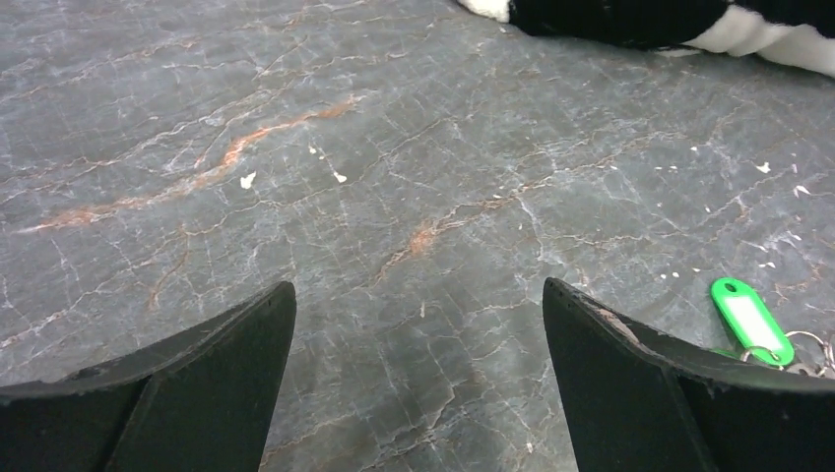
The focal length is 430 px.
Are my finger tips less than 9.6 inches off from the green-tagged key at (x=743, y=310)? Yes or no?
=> yes
